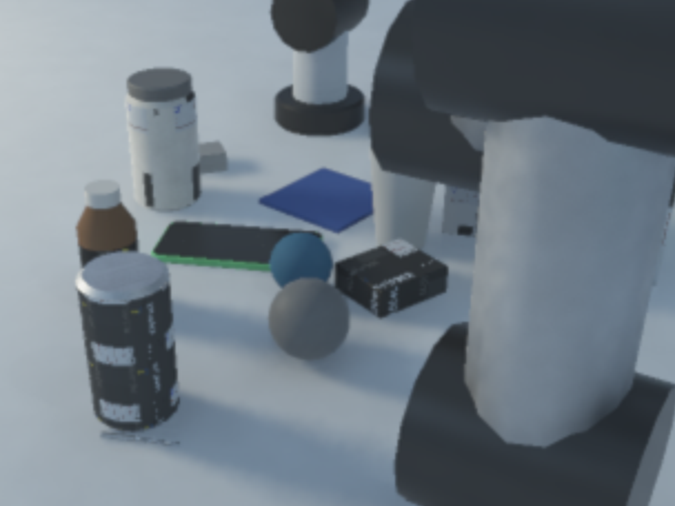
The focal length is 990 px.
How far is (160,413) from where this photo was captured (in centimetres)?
72.0

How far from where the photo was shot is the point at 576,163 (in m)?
0.404

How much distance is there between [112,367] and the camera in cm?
68.9

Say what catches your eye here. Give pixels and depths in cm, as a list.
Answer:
- tile (325,200): 106.0 cm
- phone (220,245): 96.4 cm
- ball (300,258): 86.4 cm
- can (129,340): 67.8 cm

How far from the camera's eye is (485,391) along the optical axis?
19.05 inches

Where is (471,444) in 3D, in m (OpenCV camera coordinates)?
(0.066, 0.095, 0.491)

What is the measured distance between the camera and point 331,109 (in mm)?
1217

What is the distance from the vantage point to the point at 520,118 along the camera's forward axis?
409mm

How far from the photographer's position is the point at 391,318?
0.868 metres

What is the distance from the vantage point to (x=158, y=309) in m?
0.682

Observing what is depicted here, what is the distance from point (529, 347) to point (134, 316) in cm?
31.2

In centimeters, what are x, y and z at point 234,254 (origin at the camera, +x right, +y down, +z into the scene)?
(-10.0, 0.1, 94.8)
